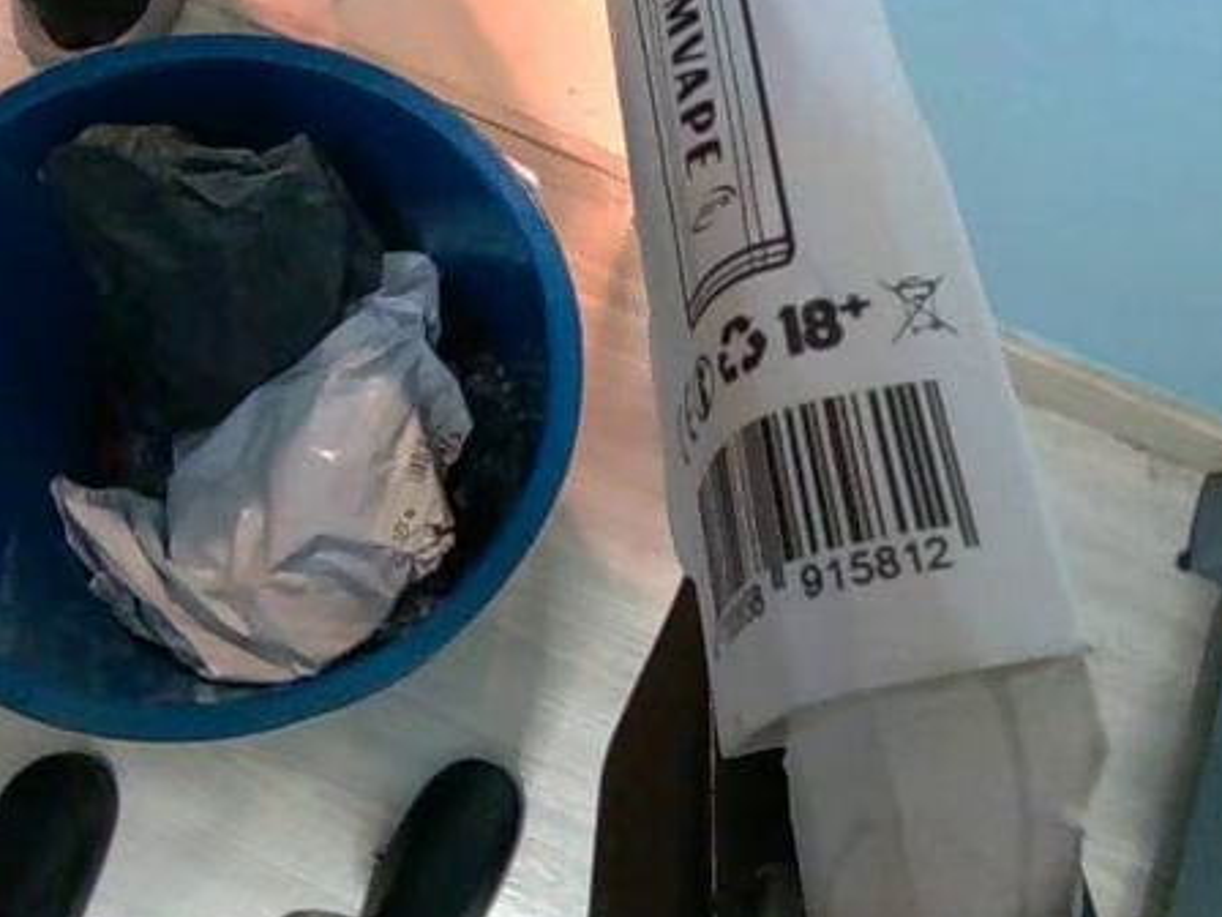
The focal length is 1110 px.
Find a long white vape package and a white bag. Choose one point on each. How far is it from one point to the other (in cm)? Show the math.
Long white vape package: pixel (863, 533), depth ≈ 6.2 cm
White bag: pixel (304, 517), depth ≈ 53.7 cm
Difference in the image plane ≈ 20.9 cm
Depth difference = 53.7 - 6.2 = 47.5 cm
Total distance = √(difference in the image plane² + depth difference²) = √(20.9² + 47.5²) = 51.9 cm
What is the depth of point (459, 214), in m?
0.53
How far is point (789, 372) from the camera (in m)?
0.07
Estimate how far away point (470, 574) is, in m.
0.43
